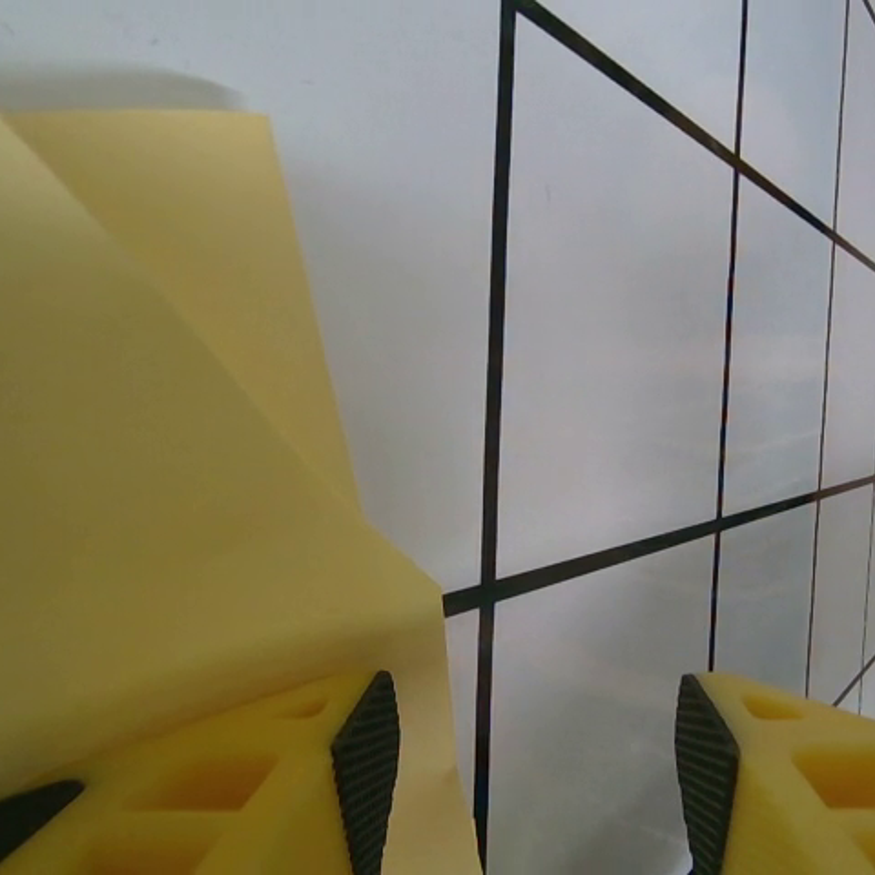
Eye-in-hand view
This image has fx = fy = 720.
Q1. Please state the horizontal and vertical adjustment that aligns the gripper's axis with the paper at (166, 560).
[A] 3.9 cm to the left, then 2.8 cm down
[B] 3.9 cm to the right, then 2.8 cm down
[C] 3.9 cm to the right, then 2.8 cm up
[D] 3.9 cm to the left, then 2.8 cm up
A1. [D] 3.9 cm to the left, then 2.8 cm up

